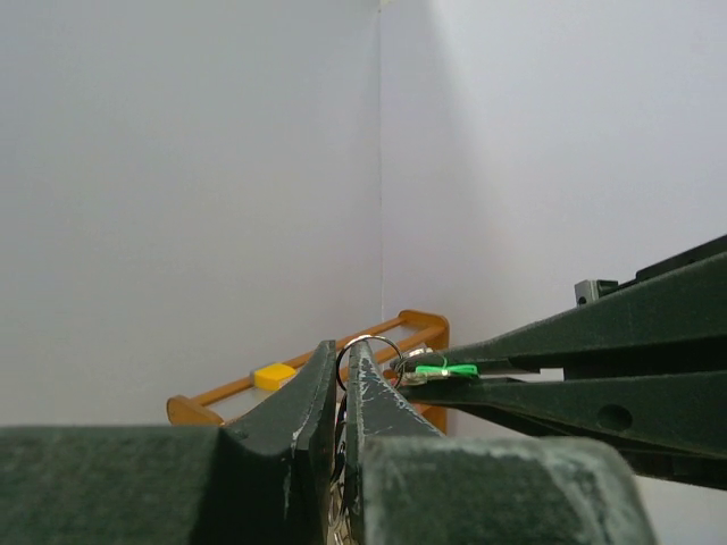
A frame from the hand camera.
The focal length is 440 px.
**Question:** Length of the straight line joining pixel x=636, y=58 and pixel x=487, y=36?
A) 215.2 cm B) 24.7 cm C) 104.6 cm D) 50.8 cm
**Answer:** B) 24.7 cm

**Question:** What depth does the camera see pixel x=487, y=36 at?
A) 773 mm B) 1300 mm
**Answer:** A) 773 mm

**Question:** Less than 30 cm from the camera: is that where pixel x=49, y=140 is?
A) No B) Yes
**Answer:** A) No

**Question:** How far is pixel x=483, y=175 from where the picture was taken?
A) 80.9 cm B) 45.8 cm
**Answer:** A) 80.9 cm

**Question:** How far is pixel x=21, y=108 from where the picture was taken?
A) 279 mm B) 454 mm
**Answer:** B) 454 mm

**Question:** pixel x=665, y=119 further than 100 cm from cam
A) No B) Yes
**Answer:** A) No

